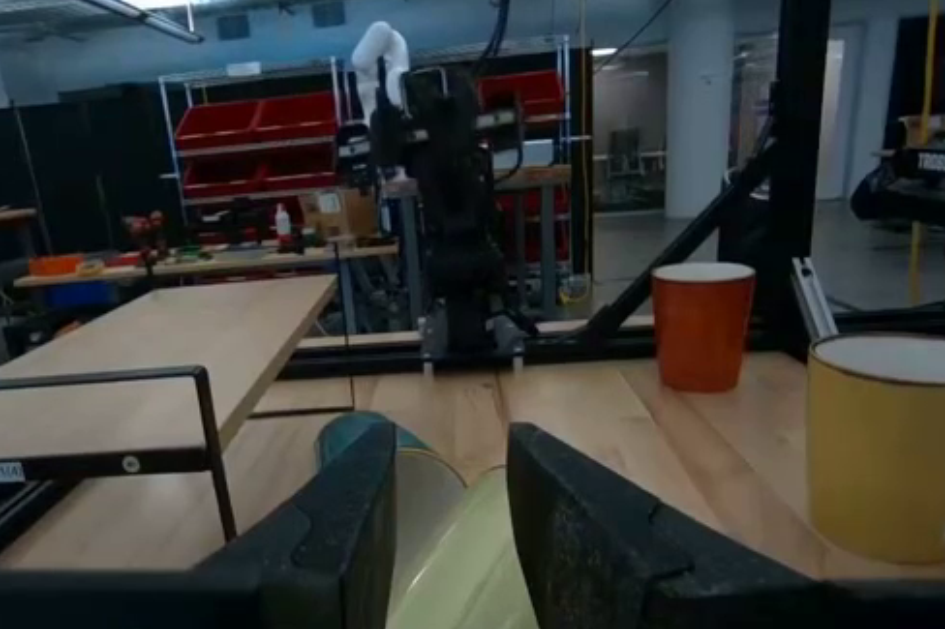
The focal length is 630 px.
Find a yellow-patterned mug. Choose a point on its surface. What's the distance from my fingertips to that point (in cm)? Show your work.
Where the fingertips would meet: at (463, 457), depth ≈ 11.0 cm
Yellow-patterned mug: at (911, 417), depth ≈ 33.5 cm
Ahead = object depth - fingertip depth = 33.5 - 11.0 = 22.5 cm
Right of the fingertips ≈ 26.3 cm
Down from the fingertips ≈ 1.8 cm
Distance = √(ahead² + right² + down²) = √(22.5² + 26.3² + 1.8²) = 34.7 cm
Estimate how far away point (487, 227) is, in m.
0.709
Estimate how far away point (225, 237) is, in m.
3.589
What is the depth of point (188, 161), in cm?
451.3
